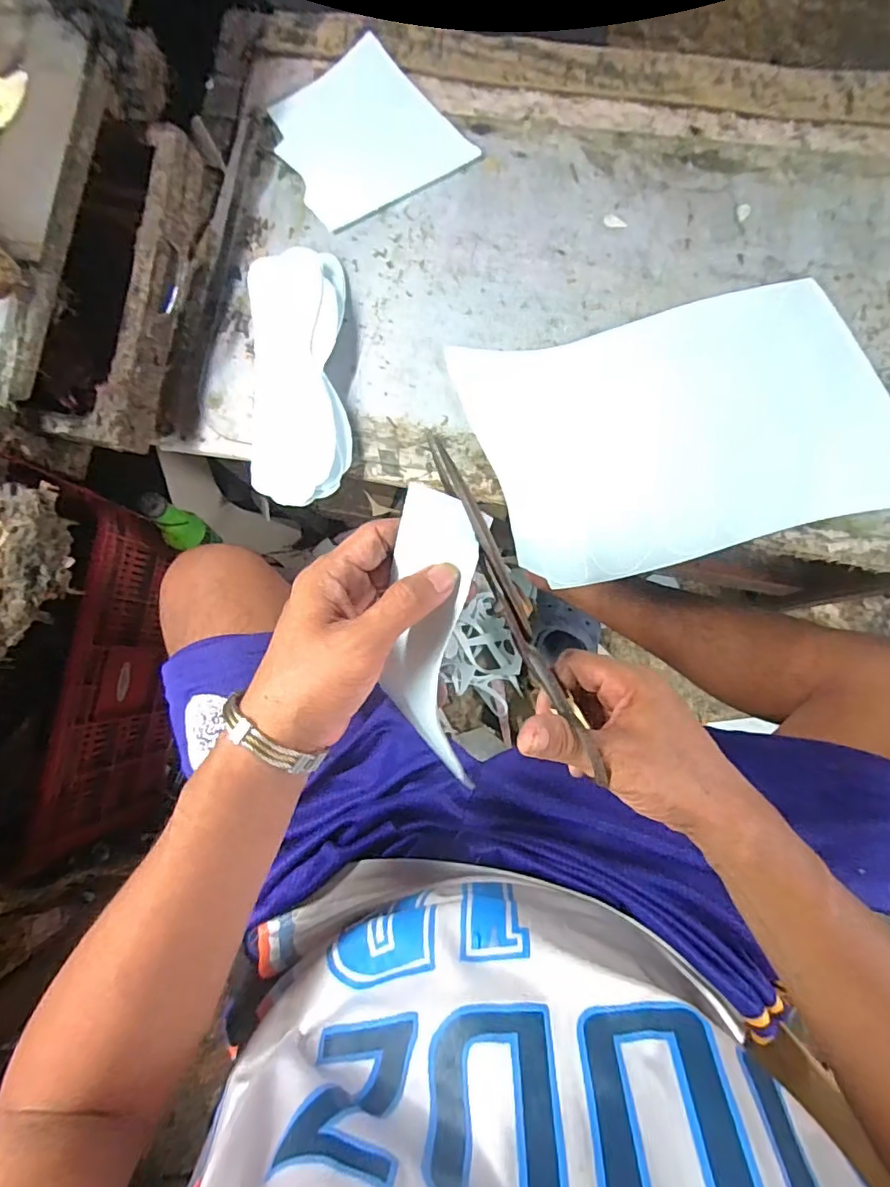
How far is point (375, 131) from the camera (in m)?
0.601
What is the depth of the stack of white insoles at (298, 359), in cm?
55.8
